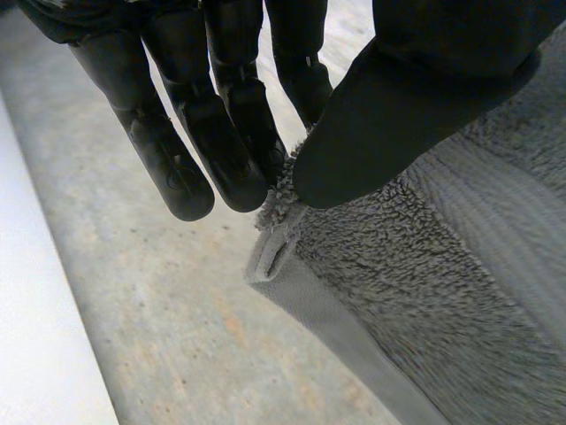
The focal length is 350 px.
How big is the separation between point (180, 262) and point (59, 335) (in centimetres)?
22.4

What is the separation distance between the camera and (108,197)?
0.703m

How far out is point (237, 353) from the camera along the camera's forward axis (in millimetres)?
538

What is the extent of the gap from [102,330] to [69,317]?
65 millimetres

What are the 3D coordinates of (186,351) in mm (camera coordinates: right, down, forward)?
(-156, 218, 552)

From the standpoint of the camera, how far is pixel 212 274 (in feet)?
1.954

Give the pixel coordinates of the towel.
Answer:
(425, 266)

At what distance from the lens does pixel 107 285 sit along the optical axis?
0.623 m

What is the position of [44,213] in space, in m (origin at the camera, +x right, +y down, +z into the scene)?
(-0.502, -0.003, 0.722)

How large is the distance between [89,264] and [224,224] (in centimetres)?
26.8

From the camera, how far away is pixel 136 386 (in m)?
0.544

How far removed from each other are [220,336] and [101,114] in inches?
23.32

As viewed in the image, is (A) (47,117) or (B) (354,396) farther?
(A) (47,117)

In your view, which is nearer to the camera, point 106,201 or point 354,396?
point 354,396

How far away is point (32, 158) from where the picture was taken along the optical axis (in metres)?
0.785

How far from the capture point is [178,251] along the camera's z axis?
0.625 meters

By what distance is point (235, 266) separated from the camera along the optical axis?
0.595 m
